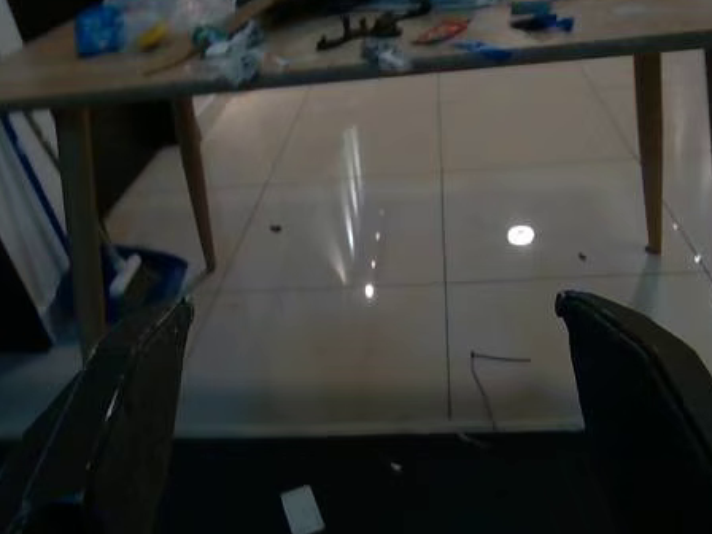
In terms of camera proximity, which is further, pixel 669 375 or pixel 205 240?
pixel 205 240

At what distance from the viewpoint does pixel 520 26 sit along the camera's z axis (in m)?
0.685

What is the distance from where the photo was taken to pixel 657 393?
0.084 meters

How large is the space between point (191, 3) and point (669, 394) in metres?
0.898

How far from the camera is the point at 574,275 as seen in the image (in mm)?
1434

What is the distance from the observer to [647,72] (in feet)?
3.992

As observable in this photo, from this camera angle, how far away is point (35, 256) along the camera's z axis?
142.6 cm

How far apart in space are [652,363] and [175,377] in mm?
69

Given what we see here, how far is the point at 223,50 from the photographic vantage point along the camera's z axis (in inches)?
30.36

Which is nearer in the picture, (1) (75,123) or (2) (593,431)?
(2) (593,431)

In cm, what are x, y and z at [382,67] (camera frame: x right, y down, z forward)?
(2.7, -21.0, 67.3)

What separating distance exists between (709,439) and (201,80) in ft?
2.312

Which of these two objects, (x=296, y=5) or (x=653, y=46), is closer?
(x=653, y=46)

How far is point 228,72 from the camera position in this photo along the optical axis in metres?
0.709

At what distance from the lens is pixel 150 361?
0.089 m

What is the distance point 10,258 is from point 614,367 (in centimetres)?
146.7

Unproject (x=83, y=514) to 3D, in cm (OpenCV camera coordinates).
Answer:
(-2.8, 2.6, 6.8)
